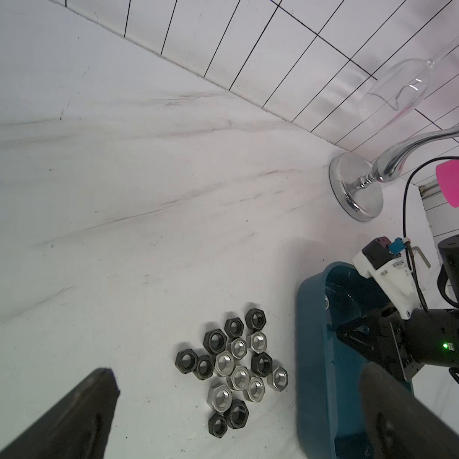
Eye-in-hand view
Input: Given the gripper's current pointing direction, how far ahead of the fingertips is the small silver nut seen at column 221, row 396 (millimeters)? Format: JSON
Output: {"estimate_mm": 116}
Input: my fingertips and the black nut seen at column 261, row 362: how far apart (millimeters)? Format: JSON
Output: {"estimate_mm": 258}
